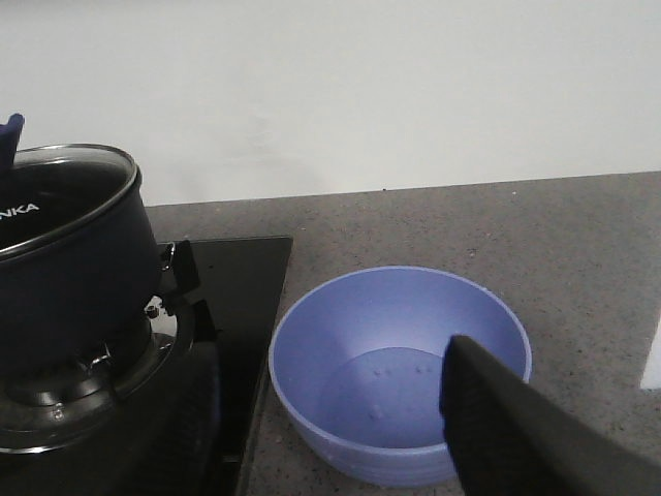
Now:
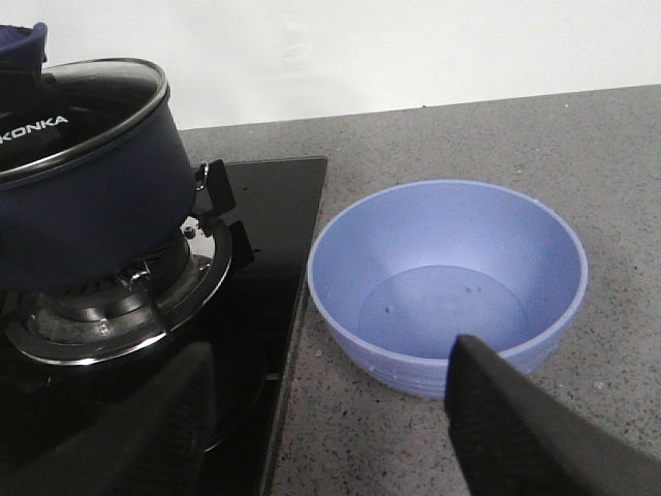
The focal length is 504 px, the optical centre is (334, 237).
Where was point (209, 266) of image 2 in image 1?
[170, 346]
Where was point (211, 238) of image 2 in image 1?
[174, 317]
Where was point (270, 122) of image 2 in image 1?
[237, 200]
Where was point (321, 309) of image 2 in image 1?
[281, 396]
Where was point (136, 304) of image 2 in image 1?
[94, 387]
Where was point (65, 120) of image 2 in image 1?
[36, 207]
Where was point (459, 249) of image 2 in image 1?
[416, 332]
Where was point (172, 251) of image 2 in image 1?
[134, 332]
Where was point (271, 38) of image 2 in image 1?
[241, 124]
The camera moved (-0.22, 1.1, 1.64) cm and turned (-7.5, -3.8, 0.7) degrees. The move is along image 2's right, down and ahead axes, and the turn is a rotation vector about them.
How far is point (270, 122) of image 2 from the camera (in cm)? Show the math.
In image 1: (237, 200)
Lens distortion: small
Corrected for the turn = (237, 200) rotated by (7.5, 3.8, -0.7) degrees = (269, 134)
Parallax in y = 134 - 122 = 12 px
Pixels from centre = 134 - 237 = -103 px
Depth = (focal length * move down - pixels from centre * move ahead) / parallax = (504 * 1.1 - (-103) * 1.64) / 12 = (554.4 - (-168.92)) / 12 = 723.32 / 12 = 60.3 cm
